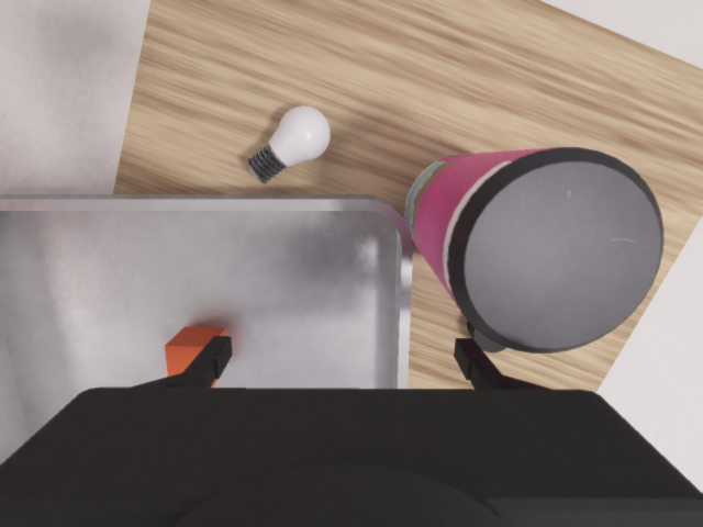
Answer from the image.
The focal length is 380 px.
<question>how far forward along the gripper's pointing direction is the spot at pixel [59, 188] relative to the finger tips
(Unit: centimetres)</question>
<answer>roughly 8.5 centimetres</answer>
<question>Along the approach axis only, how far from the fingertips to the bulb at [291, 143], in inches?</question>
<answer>roughly 2.1 inches</answer>
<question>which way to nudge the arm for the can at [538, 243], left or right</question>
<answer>right</answer>
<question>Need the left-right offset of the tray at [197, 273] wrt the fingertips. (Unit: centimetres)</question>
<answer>9.3 centimetres left</answer>
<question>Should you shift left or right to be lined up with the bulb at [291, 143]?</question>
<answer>left</answer>
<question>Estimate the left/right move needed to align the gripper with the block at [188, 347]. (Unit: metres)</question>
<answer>0.092 metres left</answer>
